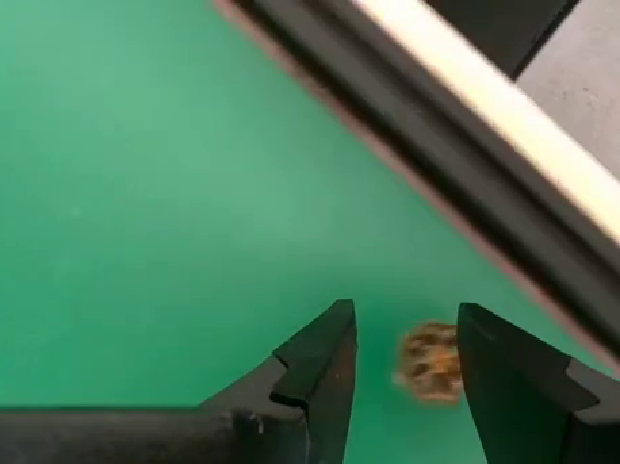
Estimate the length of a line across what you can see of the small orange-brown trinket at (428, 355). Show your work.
Physical size ≈ 2.2 cm
Opposite edges: (428, 322), (428, 402)
Apparent size = 402 - 322 = 80 px
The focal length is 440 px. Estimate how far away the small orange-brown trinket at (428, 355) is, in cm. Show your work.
Depth = focal length × physical size / apparent size = 440 × 2.2 / 80 = 12.1 cm
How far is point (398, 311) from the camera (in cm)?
12.5
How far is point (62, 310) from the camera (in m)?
0.12
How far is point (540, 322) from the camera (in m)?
0.12
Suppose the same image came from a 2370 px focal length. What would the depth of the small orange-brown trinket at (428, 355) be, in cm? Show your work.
Depth = focal length × physical size / apparent size = 2370 × 2.2 / 80 = 65.2 cm
